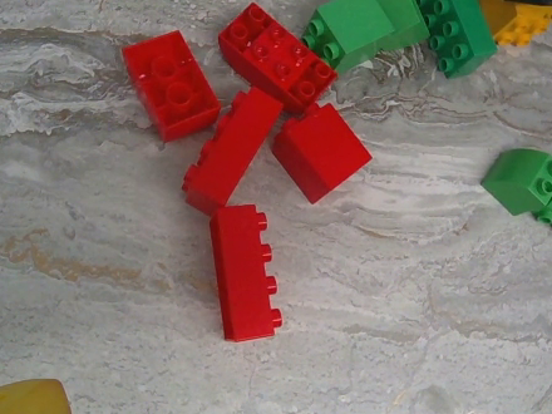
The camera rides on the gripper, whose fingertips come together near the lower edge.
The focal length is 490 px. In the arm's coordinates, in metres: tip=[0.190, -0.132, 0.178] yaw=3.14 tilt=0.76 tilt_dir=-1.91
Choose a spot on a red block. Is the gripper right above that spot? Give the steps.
Red block: pixel (177, 95)
Where the gripper would land: (213, 374)
Error right in the image ≈ -0.027 m
Error up in the image ≈ 0.137 m
Image right, in the arm's axes = (cos(yaw), sin(yaw)) = (cos(3.14), sin(3.14)) = (-1.000, 0.002)
Image up, in the arm's axes = (-sin(yaw), cos(yaw)) = (-0.002, -1.000)
Move = error right × image right + error up × image up = -0.027 × (-1.000, 0.002) + 0.137 × (-0.002, -1.000) = (0.027, -0.137) m
Goal = tip + move = (0.190, -0.132) + (0.027, -0.137) = (0.217, -0.269) m
Length of the move = √(0.027² + (-0.137)²) = 0.140 m
Lined up (within 0.02 m)? 0.140 ≥ 0.02, so no
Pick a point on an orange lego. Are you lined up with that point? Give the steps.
Orange lego: pixel (514, 23)
Where the gripper would land: (213, 374)
Error right in the image ≈ 0.187 m
Error up in the image ≈ 0.223 m
Image right, in the arm's axes = (cos(yaw), sin(yaw)) = (cos(3.14), sin(3.14)) = (-1.000, 0.002)
Image up, in the arm's axes = (-sin(yaw), cos(yaw)) = (-0.002, -1.000)
Move = error right × image right + error up × image up = 0.187 × (-1.000, 0.002) + 0.223 × (-0.002, -1.000) = (-0.187, -0.223) m
Goal = tip + move = (0.190, -0.132) + (-0.187, -0.223) = (0.003, -0.355) m
Length of the move = √((-0.187)² + (-0.223)²) = 0.291 m
Lined up (within 0.02 m)? 0.291 ≥ 0.02, so no
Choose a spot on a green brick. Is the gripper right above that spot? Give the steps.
Green brick: pixel (462, 39)
Where the gripper would land: (213, 374)
Error right in the image ≈ 0.141 m
Error up in the image ≈ 0.199 m
Image right, in the arm's axes = (cos(yaw), sin(yaw)) = (cos(3.14), sin(3.14)) = (-1.000, 0.002)
Image up, in the arm's axes = (-sin(yaw), cos(yaw)) = (-0.002, -1.000)
Move = error right × image right + error up × image up = 0.141 × (-1.000, 0.002) + 0.199 × (-0.002, -1.000) = (-0.141, -0.199) m
Goal = tip + move = (0.190, -0.132) + (-0.141, -0.199) = (0.049, -0.331) m
Length of the move = √((-0.141)² + (-0.199)²) = 0.244 m
Lined up (within 0.02 m)? 0.244 ≥ 0.02, so no
